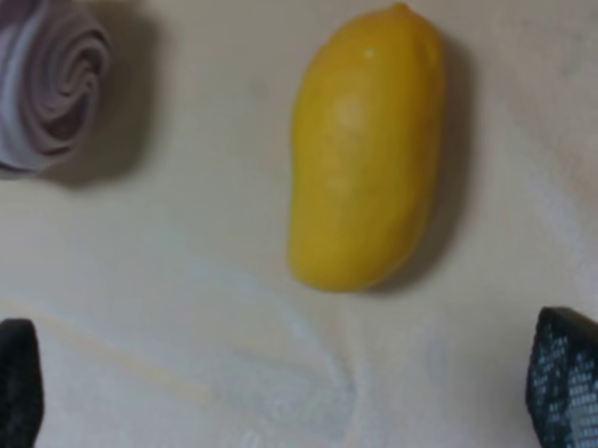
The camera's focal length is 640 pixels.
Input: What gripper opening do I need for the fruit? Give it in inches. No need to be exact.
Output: Looks like 2 in.
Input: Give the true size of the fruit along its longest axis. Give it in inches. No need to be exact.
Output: It comes to about 4 in.
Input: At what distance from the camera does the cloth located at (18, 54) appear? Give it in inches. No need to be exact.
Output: Depth: 10 in.
